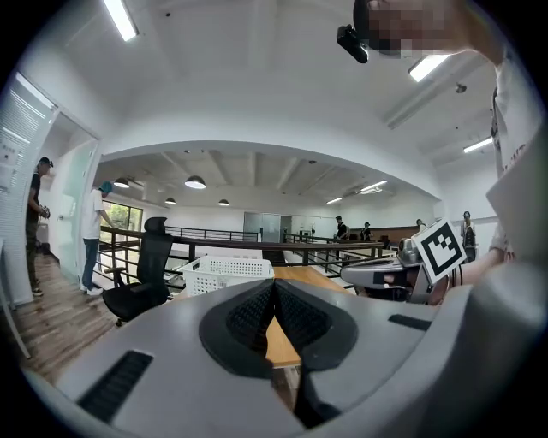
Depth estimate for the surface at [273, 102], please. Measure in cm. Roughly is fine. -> 143
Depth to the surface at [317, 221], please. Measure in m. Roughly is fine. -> 6.48
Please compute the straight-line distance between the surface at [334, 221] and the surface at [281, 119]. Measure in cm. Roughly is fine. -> 630
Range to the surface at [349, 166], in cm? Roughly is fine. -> 160
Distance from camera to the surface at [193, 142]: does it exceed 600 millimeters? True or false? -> True
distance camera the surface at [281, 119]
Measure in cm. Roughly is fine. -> 141
